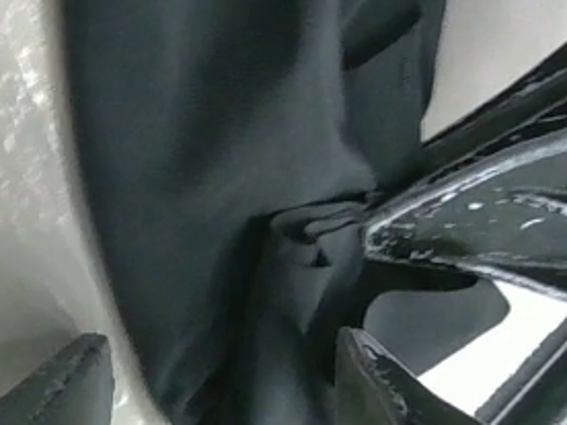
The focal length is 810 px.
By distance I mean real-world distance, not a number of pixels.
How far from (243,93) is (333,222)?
0.033 metres

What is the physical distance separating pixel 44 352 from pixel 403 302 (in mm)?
78

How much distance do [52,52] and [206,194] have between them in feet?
0.123

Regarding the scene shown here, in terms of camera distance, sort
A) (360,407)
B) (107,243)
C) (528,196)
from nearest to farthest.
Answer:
(360,407) < (107,243) < (528,196)

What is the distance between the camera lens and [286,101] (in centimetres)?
15.1

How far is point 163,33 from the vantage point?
5.49 inches

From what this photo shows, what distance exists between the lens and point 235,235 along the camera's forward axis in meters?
0.156

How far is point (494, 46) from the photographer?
0.222 metres

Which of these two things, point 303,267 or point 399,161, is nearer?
point 303,267

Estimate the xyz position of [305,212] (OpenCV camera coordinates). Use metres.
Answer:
(0.004, 0.000, 0.160)

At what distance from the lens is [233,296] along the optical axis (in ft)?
0.523

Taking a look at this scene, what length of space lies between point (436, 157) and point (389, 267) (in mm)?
26

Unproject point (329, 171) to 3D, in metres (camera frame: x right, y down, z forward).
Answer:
(0.009, -0.008, 0.161)

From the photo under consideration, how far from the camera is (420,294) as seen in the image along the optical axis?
17.6 centimetres

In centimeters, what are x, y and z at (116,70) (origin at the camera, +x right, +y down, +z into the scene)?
(-2.9, -2.4, 13.7)

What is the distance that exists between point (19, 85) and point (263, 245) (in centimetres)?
5.6

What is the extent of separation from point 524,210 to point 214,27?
7.3 centimetres

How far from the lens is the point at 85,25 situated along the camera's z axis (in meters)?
0.133

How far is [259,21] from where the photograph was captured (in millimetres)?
150

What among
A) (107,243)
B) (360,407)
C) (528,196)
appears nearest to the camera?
(360,407)

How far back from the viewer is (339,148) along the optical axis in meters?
0.161

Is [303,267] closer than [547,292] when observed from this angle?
Yes

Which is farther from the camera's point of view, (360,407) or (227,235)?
(227,235)
